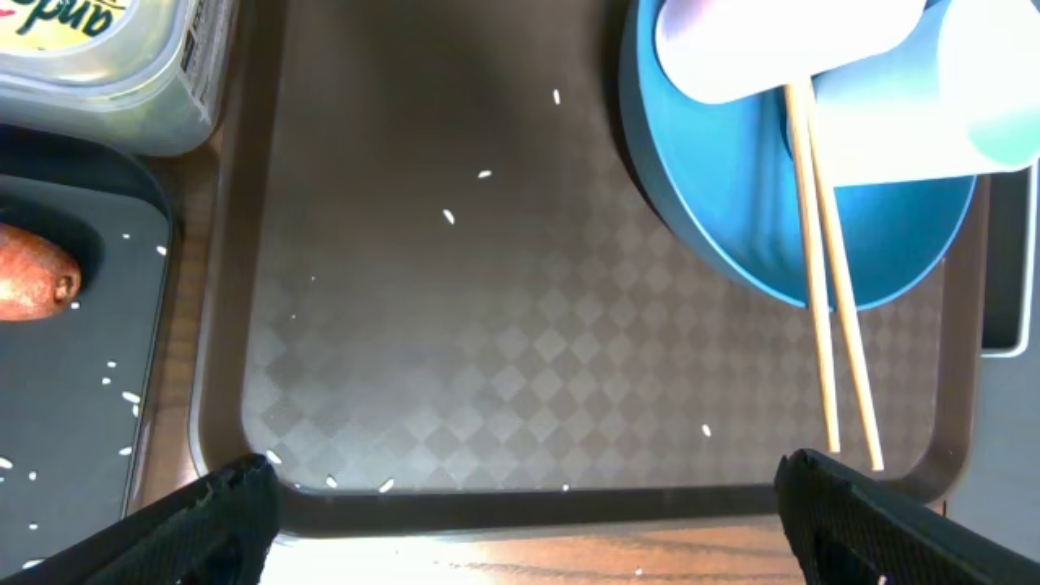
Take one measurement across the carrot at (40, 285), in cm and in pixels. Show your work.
Actual span ≈ 2.4 cm
Edges: (40, 238), (40, 317)
Span in pixels = 317 - 238 = 79 px
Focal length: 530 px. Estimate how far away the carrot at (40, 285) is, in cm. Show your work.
Distance from the camera = focal length * actual span / span in pixels = 530 * 2.4 / 79 = 16.1 cm
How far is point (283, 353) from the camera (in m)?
0.20
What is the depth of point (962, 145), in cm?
20.3
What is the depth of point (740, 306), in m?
0.27
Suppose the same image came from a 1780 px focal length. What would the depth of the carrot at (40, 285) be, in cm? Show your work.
Distance from the camera = focal length * actual span / span in pixels = 1780 * 2.4 / 79 = 54.1 cm
